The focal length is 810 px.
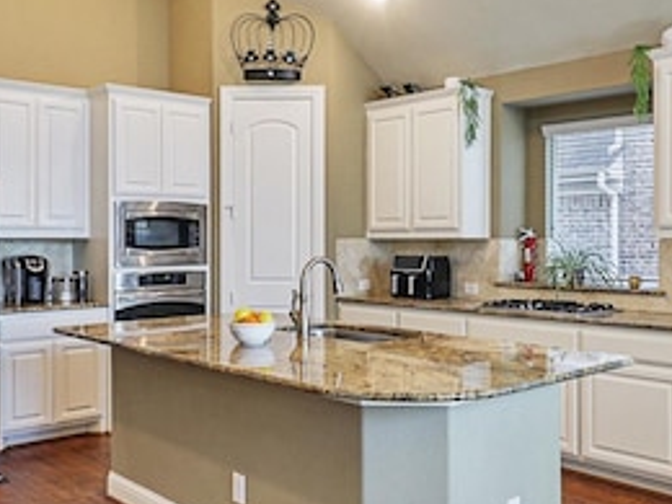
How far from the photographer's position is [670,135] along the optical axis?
164 inches

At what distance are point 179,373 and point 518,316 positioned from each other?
6.65 feet

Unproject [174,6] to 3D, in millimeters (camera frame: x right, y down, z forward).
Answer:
(-1235, -1885, 6159)

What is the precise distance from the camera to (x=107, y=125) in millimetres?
5241

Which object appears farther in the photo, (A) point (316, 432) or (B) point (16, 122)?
(B) point (16, 122)

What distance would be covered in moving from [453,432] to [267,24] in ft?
13.0

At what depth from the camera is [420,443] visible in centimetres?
266

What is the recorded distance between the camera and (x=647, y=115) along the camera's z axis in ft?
14.9

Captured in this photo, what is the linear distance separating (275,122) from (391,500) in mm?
3470

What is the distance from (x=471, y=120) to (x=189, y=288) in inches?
87.7

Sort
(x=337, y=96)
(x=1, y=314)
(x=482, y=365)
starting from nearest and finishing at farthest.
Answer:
(x=482, y=365) < (x=1, y=314) < (x=337, y=96)

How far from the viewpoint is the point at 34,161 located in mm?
5214

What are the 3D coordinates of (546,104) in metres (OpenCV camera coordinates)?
(1.42, -1.00, 5.43)

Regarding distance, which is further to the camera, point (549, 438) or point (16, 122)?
point (16, 122)

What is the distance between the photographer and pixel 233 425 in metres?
3.21

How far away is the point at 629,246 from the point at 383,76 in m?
2.22

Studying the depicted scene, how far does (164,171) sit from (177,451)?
2422mm

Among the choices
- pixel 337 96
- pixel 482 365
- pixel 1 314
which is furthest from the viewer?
pixel 337 96

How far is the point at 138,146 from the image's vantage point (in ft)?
17.5

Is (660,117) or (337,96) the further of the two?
(337,96)

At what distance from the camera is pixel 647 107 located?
178 inches

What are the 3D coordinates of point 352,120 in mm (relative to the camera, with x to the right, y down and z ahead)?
(126, -990, 6018)

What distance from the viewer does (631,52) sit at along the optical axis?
184 inches
